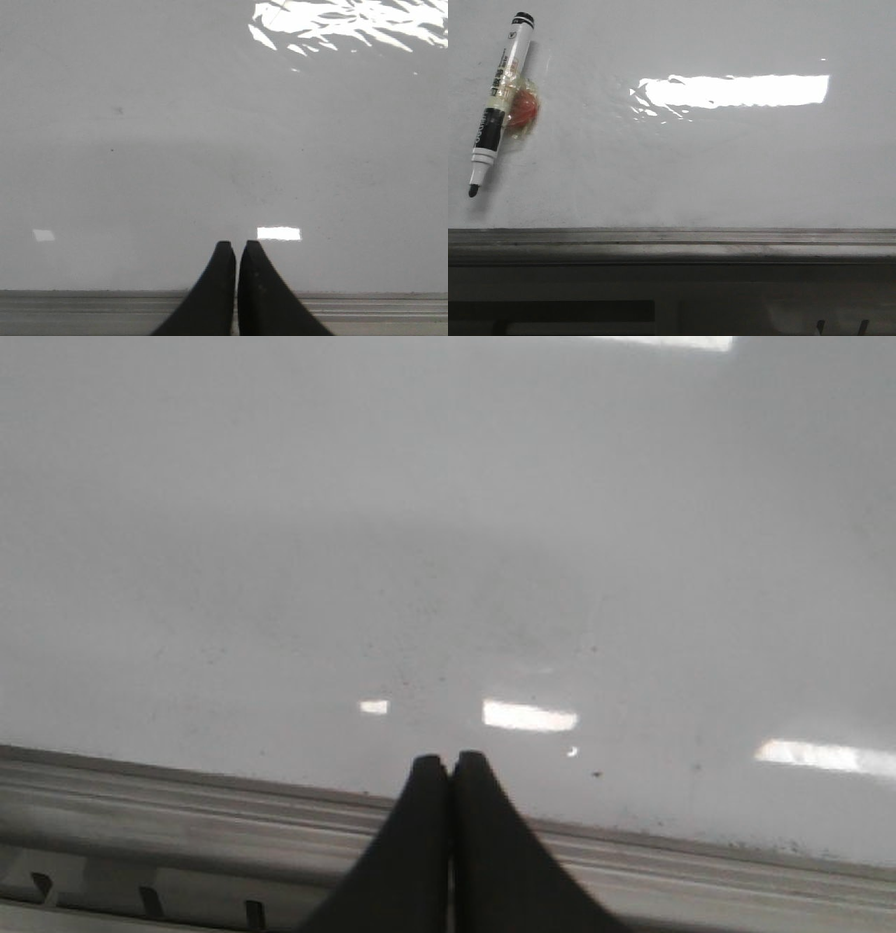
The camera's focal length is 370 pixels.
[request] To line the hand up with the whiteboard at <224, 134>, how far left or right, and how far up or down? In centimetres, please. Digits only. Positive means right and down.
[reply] -0.5, -2.9
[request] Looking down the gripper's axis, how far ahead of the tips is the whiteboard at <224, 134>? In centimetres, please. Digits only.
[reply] 5.2
